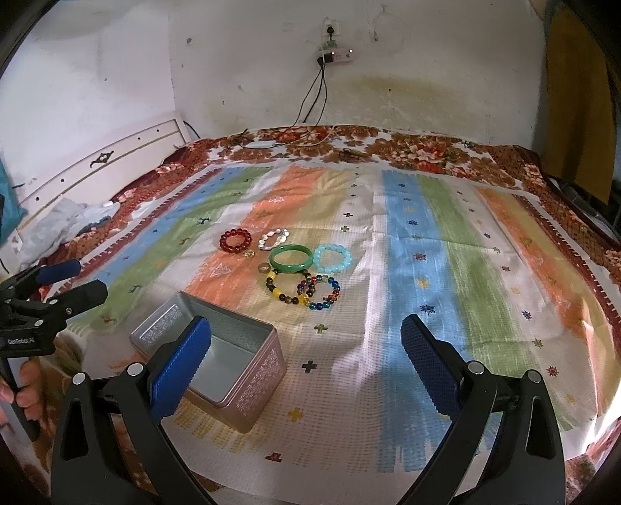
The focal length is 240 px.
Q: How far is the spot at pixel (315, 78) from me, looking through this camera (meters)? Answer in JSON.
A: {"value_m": 0.919}
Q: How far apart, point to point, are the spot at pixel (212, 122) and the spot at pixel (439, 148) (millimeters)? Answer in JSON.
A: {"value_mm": 1220}
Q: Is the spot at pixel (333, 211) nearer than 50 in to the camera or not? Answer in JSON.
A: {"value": true}
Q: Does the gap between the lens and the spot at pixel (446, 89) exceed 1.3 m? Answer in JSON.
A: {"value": false}
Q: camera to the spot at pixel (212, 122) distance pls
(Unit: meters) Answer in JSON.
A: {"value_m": 1.168}
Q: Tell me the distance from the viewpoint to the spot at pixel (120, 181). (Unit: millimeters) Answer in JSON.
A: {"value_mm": 822}
